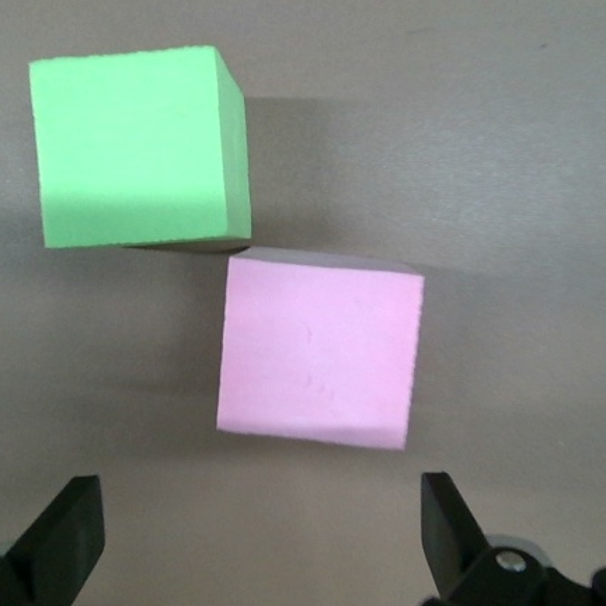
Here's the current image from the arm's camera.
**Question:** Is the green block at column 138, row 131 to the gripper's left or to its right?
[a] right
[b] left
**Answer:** b

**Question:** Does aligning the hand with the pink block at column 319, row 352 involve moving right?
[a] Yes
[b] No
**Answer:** a

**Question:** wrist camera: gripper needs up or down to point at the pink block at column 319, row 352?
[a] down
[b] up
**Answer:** b

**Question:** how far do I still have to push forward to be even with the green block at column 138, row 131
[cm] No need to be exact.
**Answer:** 2 centimetres.

